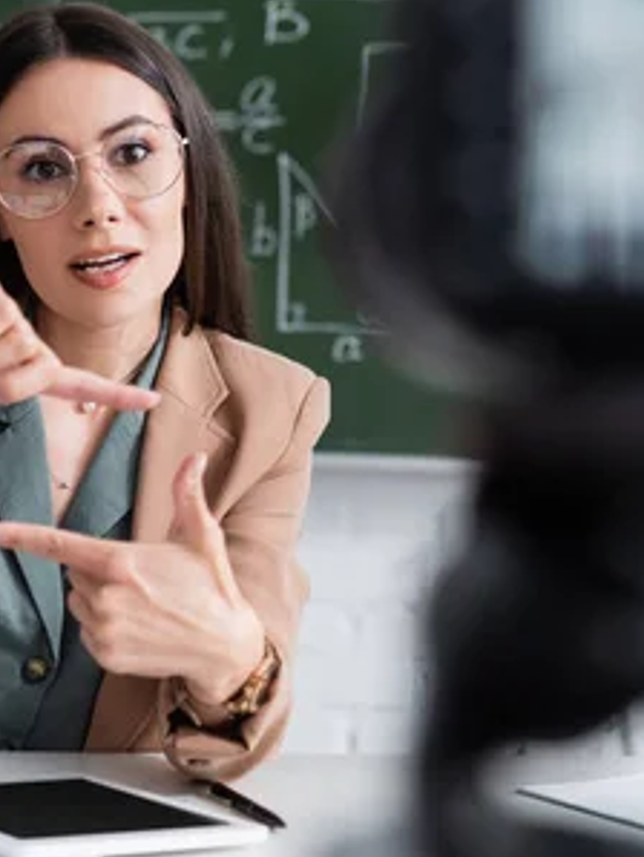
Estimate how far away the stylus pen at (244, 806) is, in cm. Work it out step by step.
Edge pixels: (196, 781), (285, 828)
Actual size parallel to the image plane ≈ 7.5 cm
Size in the image = √((285 − 196)² + (828 − 781)²) = 101 px
Focal length ≈ 1910 px
Depth = focal length × actual size ÷ size in the image = 1910 × 7.5 ÷ 101 = 141.8 cm
